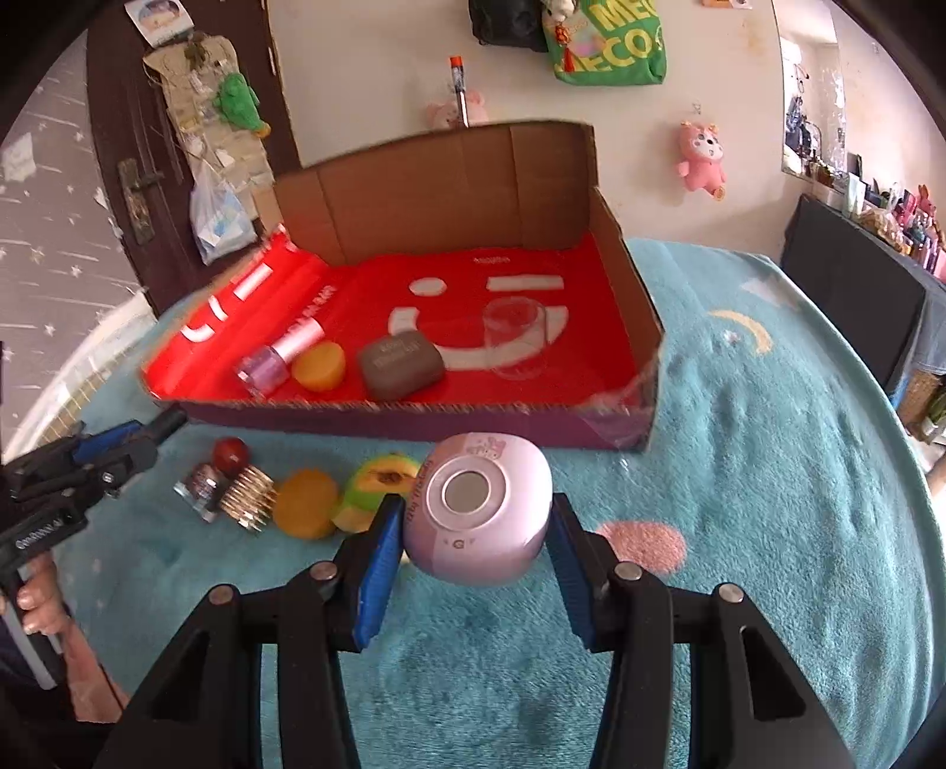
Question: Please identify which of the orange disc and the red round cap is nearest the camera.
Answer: The orange disc.

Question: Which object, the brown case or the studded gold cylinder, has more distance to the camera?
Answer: The brown case.

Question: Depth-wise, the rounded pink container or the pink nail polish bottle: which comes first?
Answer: The rounded pink container.

